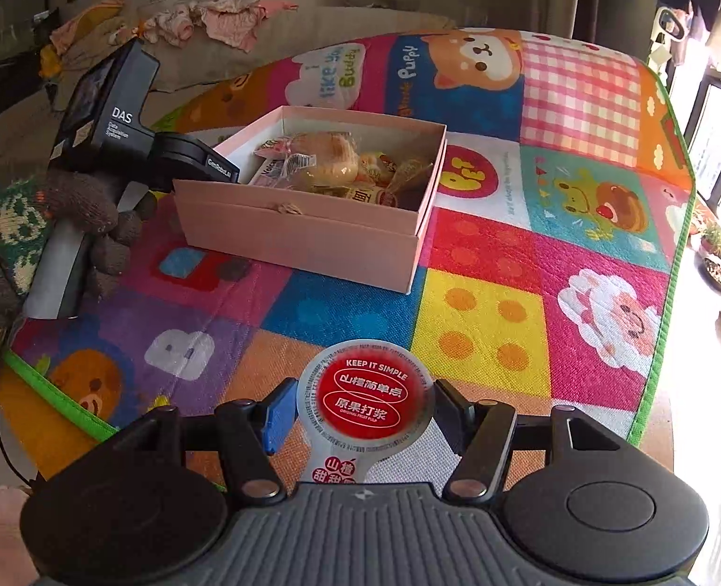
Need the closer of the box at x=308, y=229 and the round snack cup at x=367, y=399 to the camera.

The round snack cup.

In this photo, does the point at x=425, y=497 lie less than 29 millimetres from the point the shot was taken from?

Nope.

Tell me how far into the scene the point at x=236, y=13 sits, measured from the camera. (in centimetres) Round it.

About 91 centimetres.

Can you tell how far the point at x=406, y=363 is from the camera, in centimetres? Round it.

About 13 centimetres.

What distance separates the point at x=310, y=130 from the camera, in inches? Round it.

About 15 inches.

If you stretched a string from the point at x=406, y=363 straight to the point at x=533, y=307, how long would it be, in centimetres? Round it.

About 17 centimetres.

